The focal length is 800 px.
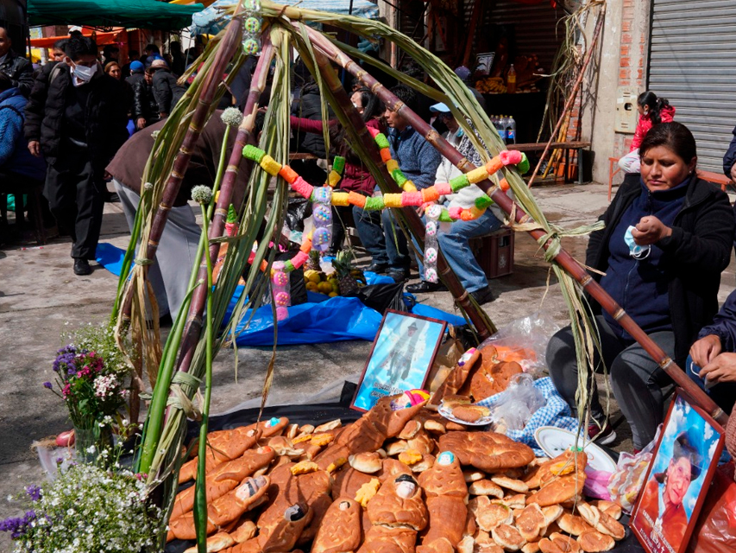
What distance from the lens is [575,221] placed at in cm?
854

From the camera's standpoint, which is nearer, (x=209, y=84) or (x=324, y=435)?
(x=209, y=84)

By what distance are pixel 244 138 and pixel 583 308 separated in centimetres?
128

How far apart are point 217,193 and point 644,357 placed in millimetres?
1785

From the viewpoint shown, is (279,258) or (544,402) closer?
(544,402)

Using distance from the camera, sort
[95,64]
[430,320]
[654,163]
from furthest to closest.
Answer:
1. [95,64]
2. [430,320]
3. [654,163]

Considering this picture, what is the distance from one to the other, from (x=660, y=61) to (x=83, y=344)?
853cm

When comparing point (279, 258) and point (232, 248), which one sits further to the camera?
point (279, 258)

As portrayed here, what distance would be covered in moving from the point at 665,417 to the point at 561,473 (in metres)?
0.45

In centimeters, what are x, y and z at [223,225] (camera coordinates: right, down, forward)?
(-46, -16, 262)

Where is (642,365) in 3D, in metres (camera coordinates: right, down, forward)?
(1.10, 0.36, 3.16)

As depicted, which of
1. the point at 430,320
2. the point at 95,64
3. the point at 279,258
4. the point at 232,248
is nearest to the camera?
the point at 232,248

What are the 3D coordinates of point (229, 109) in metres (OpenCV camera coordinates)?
(-0.47, -0.57, 2.80)

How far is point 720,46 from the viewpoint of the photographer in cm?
912

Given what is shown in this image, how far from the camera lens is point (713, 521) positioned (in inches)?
96.8

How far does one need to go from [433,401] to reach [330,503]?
87cm

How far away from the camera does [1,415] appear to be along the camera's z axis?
4.21 m

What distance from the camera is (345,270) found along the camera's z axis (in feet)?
19.4

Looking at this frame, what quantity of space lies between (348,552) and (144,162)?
296 centimetres

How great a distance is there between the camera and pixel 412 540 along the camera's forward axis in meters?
2.67

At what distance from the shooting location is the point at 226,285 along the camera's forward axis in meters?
2.58

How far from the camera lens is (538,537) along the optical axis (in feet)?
8.99

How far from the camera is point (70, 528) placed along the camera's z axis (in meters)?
2.27
